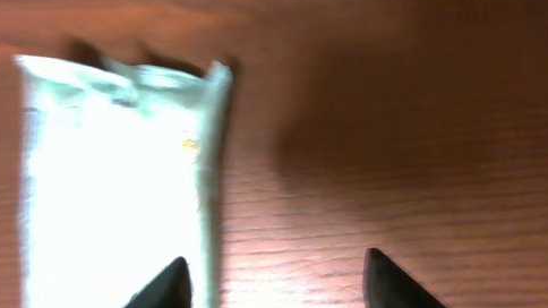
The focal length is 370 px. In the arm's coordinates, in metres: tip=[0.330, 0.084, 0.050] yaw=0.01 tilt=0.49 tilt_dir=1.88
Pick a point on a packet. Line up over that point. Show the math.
Packet: at (122, 123)
Spot straight below the gripper: (291, 240)
Error right in the image ≈ -0.075 m
Error up in the image ≈ 0.050 m
Image right, in the arm's axes = (cos(yaw), sin(yaw)) = (cos(0.01), sin(0.01)) = (1.000, 0.010)
Image up, in the arm's axes = (-sin(yaw), cos(yaw)) = (-0.010, 1.000)
Move = error right × image right + error up × image up = -0.075 × (1.000, 0.010) + 0.050 × (-0.010, 1.000) = (-0.075, 0.049) m
New position = tip + move = (0.330, 0.084) + (-0.075, 0.049) = (0.255, 0.133) m
Length of the move = √((-0.075)² + 0.049²) = 0.090 m
Lined up before the move (within 0.02 m)? 0.090 ≥ 0.02, so no
